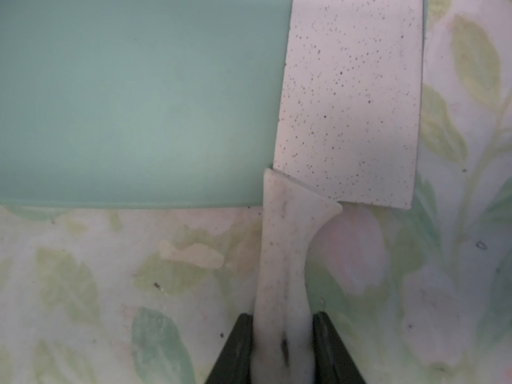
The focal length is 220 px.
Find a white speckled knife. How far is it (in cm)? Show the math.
Location: (350, 96)
Edges: (263, 185), (412, 196)
Apparent span = √((412 − 263)² + (196 − 185)²) = 149 px
True span ≈ 7.5 cm
Distance = focal length × true span / apparent span = 220 × 7.5 / 149 = 11.1 cm
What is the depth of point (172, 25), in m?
0.102
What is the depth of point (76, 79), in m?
0.097
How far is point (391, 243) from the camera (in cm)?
10.9
